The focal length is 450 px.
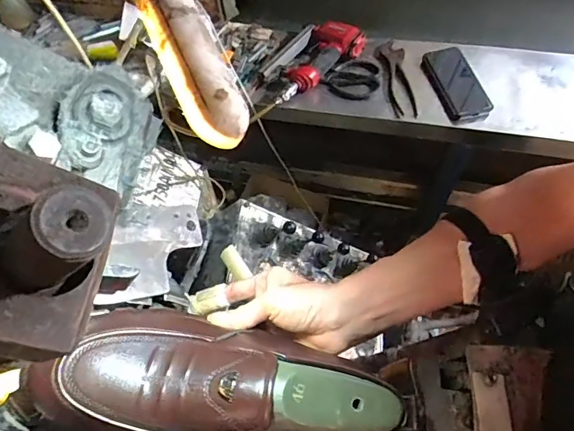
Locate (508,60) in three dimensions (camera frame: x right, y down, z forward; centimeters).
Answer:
(44.6, -31.3, 91.3)

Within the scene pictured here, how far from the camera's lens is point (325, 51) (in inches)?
37.67

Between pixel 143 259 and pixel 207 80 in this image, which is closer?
pixel 207 80

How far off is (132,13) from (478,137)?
31.14 inches

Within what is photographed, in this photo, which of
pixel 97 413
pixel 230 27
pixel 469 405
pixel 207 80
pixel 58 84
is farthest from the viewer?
pixel 230 27

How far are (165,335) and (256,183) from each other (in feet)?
3.577

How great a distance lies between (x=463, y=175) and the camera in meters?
1.408

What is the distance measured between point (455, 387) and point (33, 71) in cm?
47.1

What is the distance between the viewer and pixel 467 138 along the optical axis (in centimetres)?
87.3

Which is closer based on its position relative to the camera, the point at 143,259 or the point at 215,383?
the point at 215,383

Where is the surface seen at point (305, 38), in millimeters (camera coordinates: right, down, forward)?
(39, -382, 977)

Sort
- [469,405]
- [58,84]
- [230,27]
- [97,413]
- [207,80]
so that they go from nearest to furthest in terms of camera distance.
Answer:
[207,80] < [97,413] < [58,84] < [469,405] < [230,27]

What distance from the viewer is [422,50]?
0.950m

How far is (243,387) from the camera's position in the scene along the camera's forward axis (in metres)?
0.334

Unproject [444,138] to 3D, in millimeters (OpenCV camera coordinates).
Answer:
(308, -151, 888)

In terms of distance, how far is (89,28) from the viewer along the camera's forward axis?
107.4 centimetres

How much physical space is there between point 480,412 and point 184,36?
40.4cm

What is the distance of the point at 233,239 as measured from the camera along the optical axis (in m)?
0.772

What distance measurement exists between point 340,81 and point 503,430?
0.722m

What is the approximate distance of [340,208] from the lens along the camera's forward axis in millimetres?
1622

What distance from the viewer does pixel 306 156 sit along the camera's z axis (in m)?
1.458

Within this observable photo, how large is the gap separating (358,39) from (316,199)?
550 millimetres

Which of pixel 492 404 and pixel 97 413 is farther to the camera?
pixel 492 404
